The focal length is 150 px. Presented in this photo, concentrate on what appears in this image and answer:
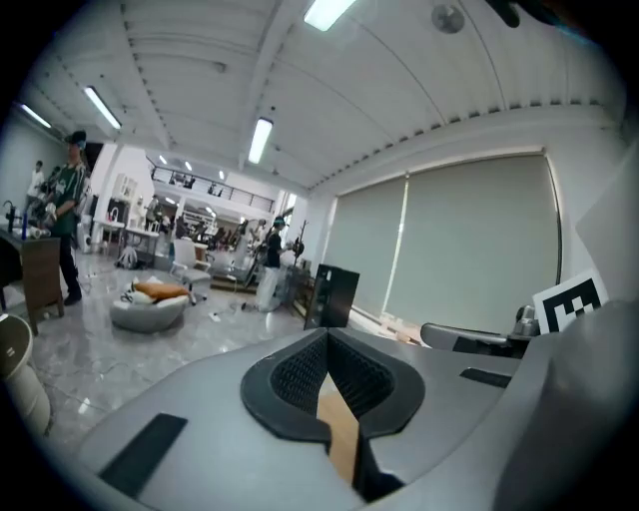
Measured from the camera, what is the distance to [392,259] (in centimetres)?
182.1

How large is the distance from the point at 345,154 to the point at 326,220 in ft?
4.483

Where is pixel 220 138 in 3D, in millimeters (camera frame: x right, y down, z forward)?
(-1871, -2060, 1930)

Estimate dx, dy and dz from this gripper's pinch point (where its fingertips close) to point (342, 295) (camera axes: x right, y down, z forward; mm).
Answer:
(187, 426, 1571)

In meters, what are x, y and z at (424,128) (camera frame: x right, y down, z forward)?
(1.156, -1.480, 1.252)

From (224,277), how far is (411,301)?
134.64 inches

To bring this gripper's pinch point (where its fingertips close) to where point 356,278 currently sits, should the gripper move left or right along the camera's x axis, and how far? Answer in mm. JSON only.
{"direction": "right", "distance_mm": 362}

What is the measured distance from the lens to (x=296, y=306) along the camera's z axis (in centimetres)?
277.2

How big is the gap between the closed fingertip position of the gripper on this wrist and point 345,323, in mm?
1846

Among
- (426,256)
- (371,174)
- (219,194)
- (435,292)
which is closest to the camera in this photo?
(435,292)

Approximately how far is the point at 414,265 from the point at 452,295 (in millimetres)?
523

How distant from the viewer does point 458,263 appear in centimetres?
116.8

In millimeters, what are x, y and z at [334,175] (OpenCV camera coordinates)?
(184, -1628, 2865)

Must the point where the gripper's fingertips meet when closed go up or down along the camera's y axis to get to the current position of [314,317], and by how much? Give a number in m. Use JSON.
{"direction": "down", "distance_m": 0.721}

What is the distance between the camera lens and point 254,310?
7.311 ft

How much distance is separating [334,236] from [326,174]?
1.327m

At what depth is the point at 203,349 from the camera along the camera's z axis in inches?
41.05

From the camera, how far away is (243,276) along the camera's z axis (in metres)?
3.178

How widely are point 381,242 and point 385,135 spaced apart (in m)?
1.450

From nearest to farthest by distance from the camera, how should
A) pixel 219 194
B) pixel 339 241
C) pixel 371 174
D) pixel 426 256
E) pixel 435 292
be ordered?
pixel 435 292 < pixel 426 256 < pixel 371 174 < pixel 339 241 < pixel 219 194

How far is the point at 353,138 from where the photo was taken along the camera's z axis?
1.767 meters

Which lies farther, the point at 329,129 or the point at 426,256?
the point at 329,129

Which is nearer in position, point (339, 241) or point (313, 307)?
point (313, 307)

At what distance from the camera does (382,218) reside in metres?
2.072

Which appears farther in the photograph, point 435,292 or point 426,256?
point 426,256

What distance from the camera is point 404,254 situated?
1696mm

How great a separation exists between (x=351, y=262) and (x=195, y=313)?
7.933 feet
